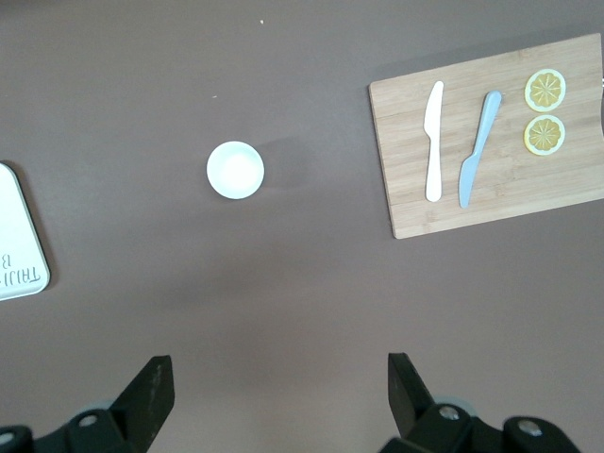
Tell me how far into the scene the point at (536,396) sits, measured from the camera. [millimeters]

626 millimeters

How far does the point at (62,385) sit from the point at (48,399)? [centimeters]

4 centimeters

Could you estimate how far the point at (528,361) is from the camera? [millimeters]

614 millimeters

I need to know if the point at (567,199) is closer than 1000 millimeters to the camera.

Yes

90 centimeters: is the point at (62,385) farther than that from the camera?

No

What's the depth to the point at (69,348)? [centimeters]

63 centimeters

